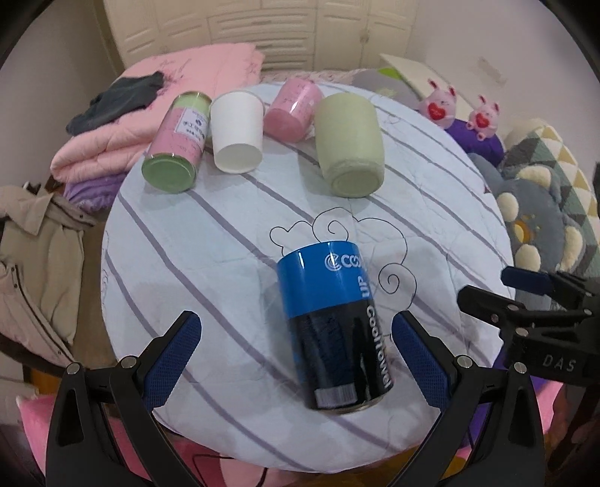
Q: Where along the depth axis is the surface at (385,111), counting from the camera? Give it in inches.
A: around 12.6 inches
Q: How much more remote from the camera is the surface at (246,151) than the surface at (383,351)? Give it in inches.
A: around 3.7 inches
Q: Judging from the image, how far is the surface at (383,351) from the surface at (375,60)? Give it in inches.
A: around 85.3 inches
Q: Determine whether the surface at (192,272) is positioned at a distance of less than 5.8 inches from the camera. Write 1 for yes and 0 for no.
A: 0
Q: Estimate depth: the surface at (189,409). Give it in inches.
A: around 5.7 inches
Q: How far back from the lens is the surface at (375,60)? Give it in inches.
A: around 55.1 inches
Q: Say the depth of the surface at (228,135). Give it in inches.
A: around 8.3 inches
